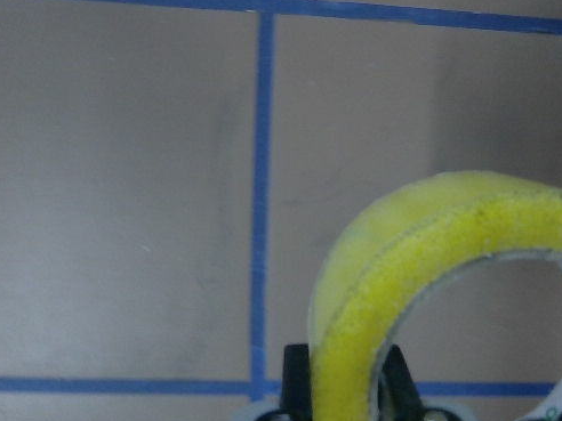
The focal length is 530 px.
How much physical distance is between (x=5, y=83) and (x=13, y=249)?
0.325 feet

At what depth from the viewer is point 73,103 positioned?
31.8 cm

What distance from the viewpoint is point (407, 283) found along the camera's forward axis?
5.19 inches

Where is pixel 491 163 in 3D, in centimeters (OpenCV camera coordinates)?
(13.5, -3.0, 33.5)

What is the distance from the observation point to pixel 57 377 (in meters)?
0.344

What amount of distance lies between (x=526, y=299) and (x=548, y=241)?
0.244 metres

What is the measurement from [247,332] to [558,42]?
27.0 centimetres

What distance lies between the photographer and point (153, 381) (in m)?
0.347

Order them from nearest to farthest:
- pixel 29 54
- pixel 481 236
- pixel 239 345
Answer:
pixel 481 236 < pixel 29 54 < pixel 239 345

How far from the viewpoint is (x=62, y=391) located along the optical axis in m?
0.346

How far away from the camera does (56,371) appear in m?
0.344

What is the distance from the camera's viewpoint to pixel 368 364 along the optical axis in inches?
5.31

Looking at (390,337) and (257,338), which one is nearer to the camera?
(390,337)

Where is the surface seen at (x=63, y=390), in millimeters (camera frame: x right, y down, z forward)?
(-137, 114, 346)

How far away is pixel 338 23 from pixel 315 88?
0.136ft

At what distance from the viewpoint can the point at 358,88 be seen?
0.323m

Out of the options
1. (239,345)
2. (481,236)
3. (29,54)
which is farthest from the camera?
(239,345)

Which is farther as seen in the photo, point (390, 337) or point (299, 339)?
point (299, 339)

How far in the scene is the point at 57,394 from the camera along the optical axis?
0.346 meters

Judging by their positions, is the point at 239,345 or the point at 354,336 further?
the point at 239,345

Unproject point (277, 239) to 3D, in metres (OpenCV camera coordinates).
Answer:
(-0.002, 0.018, 0.337)

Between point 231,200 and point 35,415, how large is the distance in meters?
0.185
